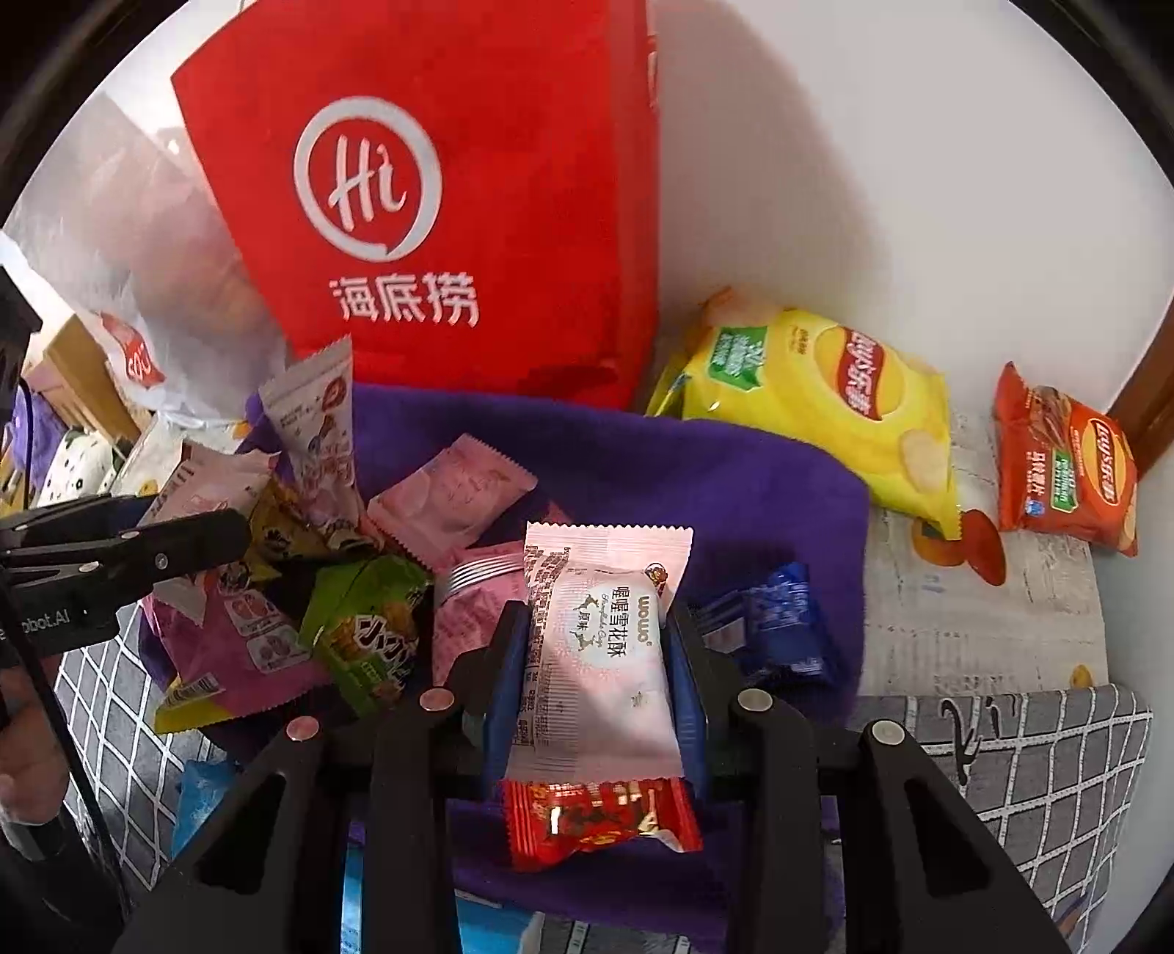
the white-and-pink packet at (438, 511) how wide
0.043 m.
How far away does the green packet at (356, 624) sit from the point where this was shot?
0.143 m.
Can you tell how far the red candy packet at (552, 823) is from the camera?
0.126 m.
